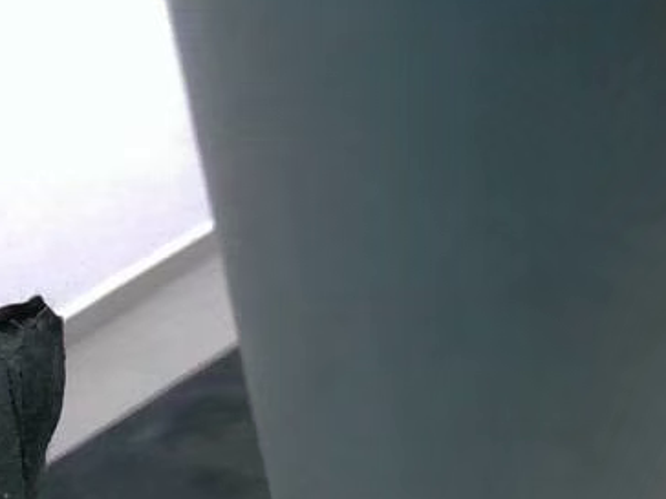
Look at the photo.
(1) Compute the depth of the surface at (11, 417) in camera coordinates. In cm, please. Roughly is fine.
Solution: Around 8 cm.
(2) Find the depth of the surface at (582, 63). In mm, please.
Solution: About 32 mm.
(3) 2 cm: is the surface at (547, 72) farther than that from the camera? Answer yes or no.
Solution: yes
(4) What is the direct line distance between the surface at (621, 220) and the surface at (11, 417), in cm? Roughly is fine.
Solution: Around 7 cm.
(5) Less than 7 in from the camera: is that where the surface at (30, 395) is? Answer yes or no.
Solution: yes
